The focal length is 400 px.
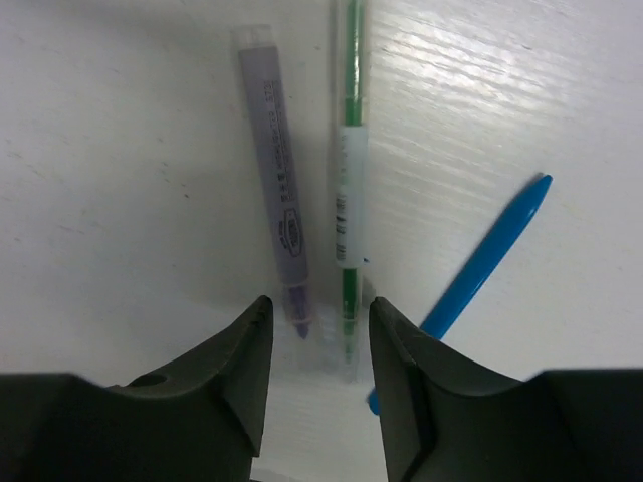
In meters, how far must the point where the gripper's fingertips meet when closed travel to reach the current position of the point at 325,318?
0.012

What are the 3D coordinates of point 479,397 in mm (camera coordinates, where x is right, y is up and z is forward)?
(17, -17, 44)

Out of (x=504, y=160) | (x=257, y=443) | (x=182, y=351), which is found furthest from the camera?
(x=182, y=351)

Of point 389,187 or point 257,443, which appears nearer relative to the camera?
point 257,443

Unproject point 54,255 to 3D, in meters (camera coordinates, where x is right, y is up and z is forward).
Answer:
(-0.102, -0.004, 0.146)

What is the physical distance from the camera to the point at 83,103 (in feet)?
0.404

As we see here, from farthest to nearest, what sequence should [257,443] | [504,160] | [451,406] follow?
[504,160] > [257,443] > [451,406]

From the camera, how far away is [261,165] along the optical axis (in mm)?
131

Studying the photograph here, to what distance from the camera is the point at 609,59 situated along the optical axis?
4.63 inches

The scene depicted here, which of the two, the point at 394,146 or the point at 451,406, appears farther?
the point at 394,146

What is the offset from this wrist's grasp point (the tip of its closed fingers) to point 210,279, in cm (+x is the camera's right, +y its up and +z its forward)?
(-4.2, 1.0, 0.2)

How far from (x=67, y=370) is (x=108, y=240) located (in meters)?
0.070

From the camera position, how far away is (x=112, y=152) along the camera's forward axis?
5.11 inches

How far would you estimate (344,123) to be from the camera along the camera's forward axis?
126mm

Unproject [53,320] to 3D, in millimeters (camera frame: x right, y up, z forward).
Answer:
(-111, -31, 159)

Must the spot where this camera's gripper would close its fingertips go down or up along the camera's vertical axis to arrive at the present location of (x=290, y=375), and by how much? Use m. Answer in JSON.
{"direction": "down", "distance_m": 0.034}

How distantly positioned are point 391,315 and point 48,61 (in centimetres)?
12.9

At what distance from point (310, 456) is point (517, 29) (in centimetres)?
19.6

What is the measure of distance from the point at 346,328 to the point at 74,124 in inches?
4.73

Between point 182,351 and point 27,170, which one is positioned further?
point 182,351

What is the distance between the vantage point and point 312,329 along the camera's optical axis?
16.0 centimetres

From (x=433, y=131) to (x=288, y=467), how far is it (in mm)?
173

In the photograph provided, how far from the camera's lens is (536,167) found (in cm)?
13.2

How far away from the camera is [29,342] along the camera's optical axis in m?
0.164

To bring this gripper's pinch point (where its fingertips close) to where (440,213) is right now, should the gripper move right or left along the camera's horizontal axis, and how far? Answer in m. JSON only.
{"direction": "right", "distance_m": 0.042}

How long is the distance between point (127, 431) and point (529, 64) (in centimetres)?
13.5

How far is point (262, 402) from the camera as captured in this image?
0.118 m
